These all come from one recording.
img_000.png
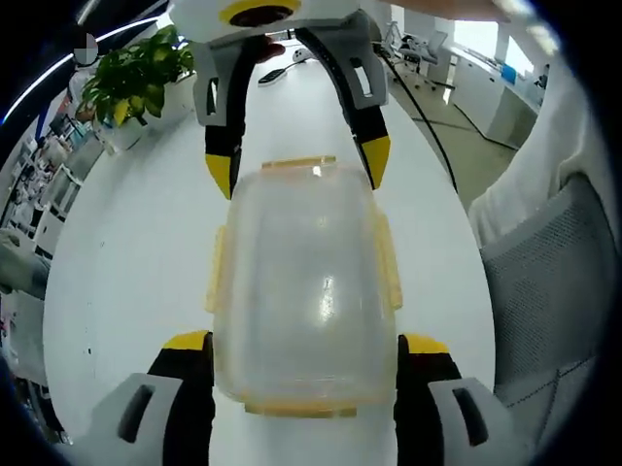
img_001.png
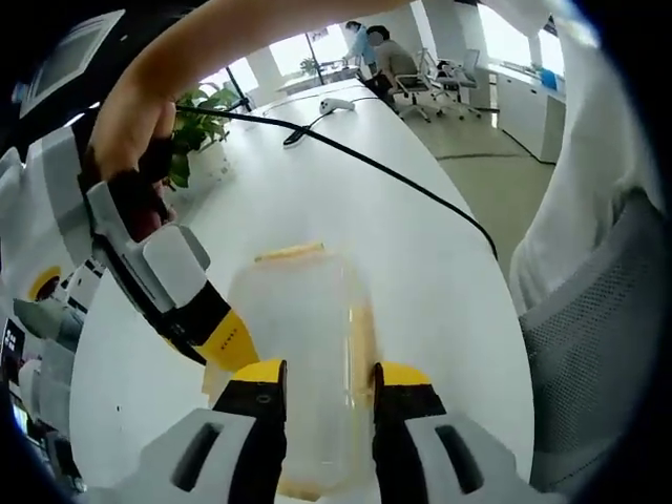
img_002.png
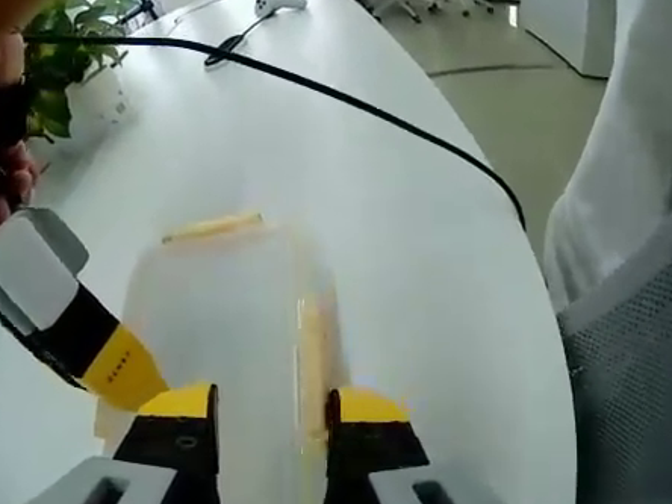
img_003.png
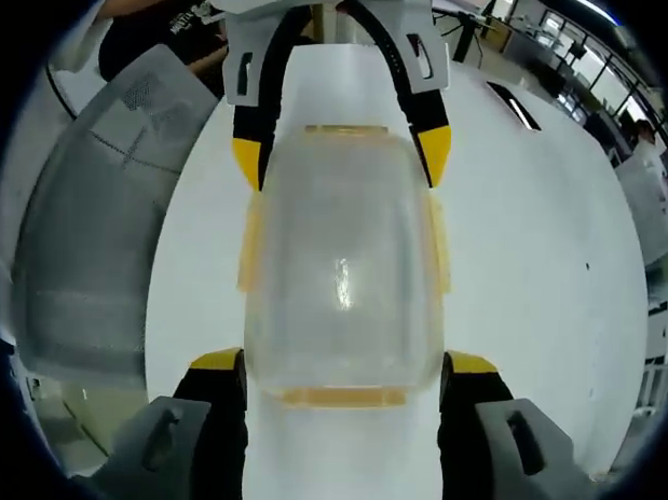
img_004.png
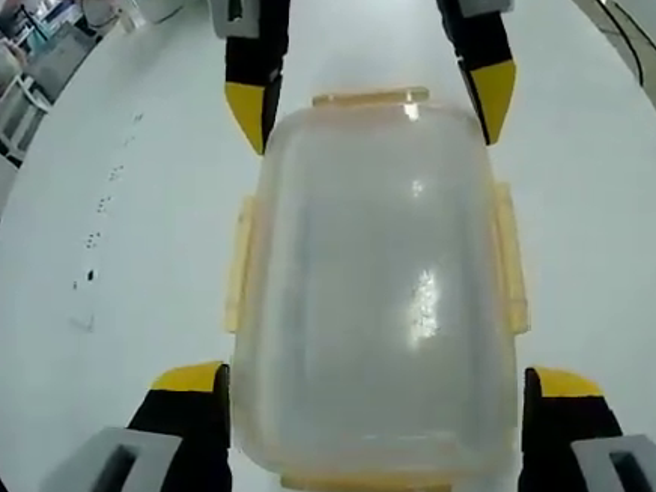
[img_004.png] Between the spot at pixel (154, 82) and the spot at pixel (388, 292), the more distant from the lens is the spot at pixel (154, 82).
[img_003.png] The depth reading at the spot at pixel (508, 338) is 16 centimetres.
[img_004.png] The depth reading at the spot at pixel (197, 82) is 33 centimetres.
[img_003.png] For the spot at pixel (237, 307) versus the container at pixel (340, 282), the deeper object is the spot at pixel (237, 307).
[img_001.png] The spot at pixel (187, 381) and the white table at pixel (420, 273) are 30 centimetres apart.
